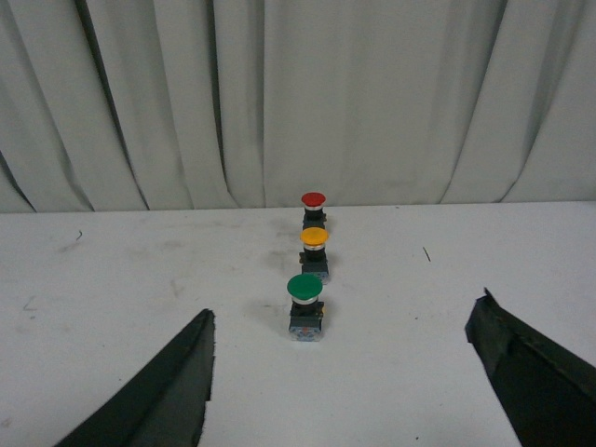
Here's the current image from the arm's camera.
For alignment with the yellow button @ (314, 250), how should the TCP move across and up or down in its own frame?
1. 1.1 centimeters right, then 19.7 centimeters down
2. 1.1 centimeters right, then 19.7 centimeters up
1
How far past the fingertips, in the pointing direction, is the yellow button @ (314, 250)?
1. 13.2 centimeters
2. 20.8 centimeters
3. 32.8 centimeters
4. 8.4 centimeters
3
